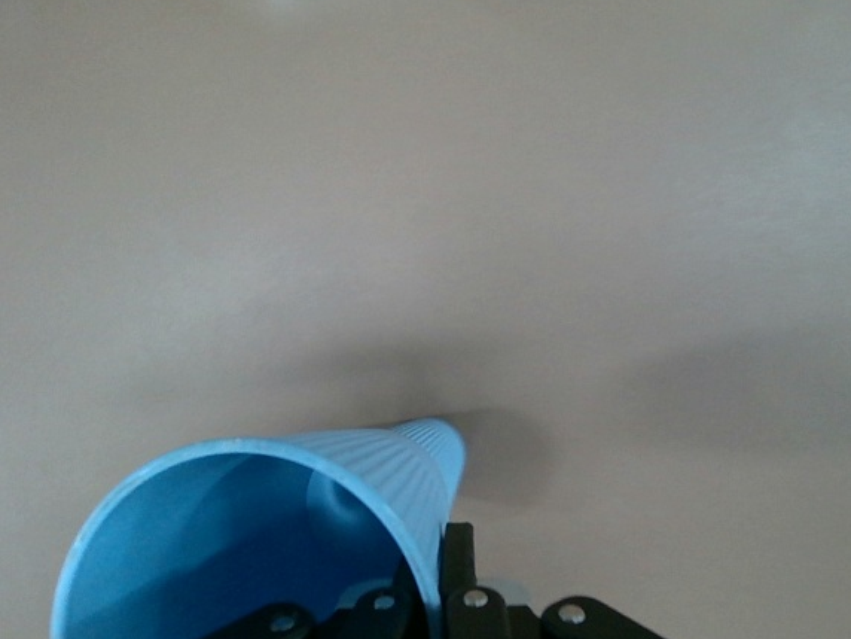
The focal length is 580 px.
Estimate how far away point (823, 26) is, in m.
0.35
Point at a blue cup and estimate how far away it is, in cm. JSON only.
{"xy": [232, 526], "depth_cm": 17.6}
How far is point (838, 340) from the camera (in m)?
0.37
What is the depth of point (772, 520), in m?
0.39
